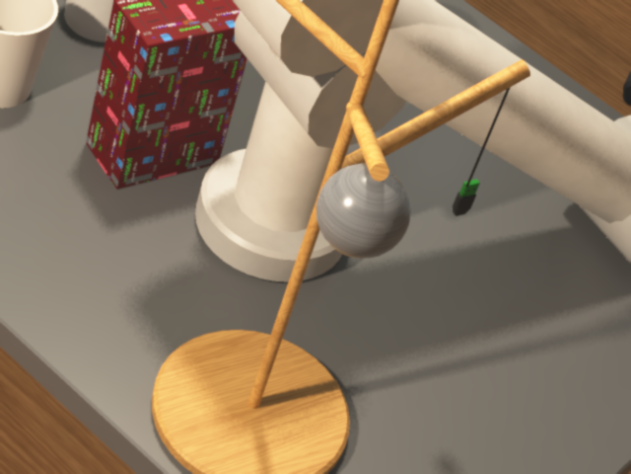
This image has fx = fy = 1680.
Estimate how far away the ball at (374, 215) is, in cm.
98.3
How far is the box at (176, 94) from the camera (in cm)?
143.8
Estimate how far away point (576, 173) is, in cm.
141.7
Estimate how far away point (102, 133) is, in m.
1.442
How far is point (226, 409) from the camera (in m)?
1.290
